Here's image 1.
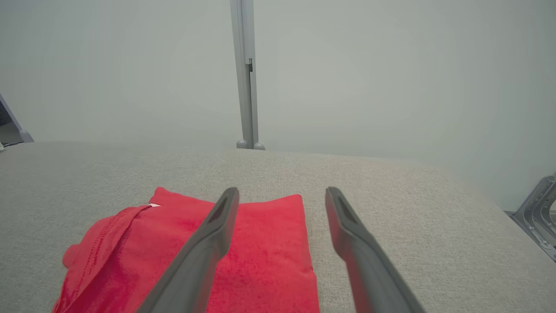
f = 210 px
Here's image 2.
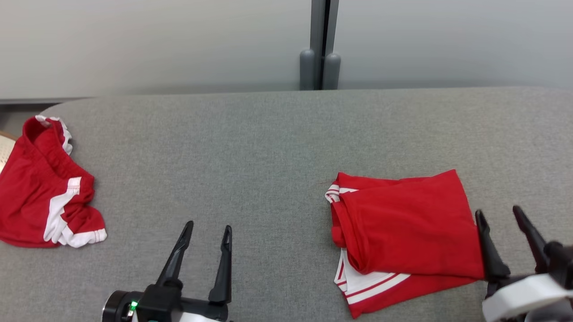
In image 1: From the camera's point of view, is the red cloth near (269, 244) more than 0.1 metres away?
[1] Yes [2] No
[1]
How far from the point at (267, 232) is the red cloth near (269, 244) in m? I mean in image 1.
0.014 metres
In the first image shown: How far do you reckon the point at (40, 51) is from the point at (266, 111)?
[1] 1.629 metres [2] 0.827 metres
[2]
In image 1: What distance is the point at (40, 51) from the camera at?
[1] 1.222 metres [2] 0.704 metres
[2]
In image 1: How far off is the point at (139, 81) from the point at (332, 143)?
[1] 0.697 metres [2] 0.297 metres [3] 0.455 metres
[1]
